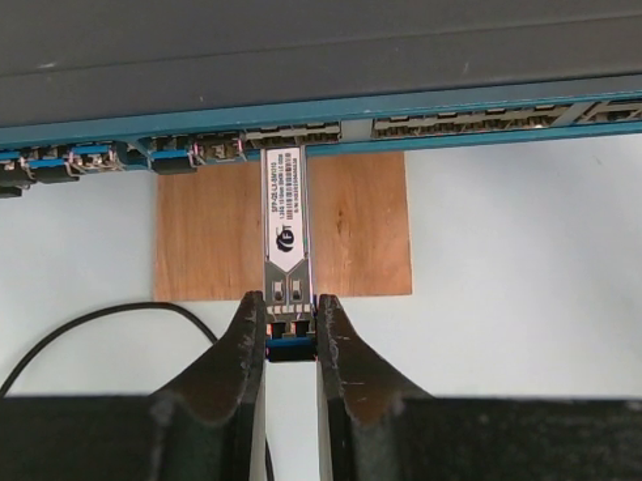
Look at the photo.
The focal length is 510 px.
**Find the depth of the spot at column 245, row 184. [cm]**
44.5cm

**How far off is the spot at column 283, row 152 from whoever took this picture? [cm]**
14.5cm

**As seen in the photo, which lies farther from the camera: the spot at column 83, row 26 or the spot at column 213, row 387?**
the spot at column 83, row 26

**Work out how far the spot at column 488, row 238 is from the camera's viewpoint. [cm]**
44.9cm

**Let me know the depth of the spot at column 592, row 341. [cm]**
43.7cm

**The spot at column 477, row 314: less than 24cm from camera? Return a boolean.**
false

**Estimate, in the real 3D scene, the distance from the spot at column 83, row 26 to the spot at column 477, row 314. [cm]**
37.8cm

